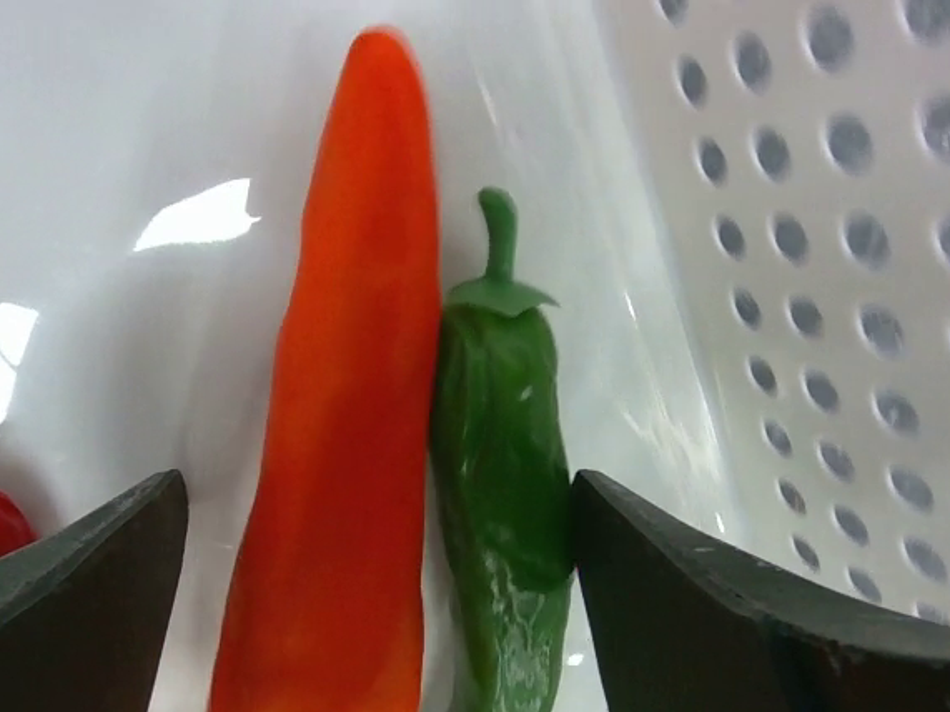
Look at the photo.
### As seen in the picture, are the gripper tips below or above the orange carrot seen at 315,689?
In the picture, the gripper tips are above the orange carrot seen at 315,689.

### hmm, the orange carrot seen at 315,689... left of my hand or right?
That's left.

